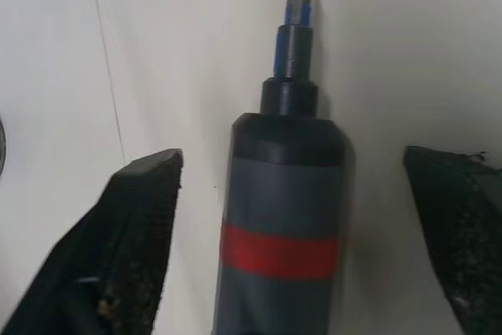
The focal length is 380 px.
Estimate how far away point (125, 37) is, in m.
0.180
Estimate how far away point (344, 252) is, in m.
0.111
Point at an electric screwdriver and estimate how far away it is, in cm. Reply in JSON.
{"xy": [282, 231], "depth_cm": 9.5}
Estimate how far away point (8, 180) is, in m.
0.273
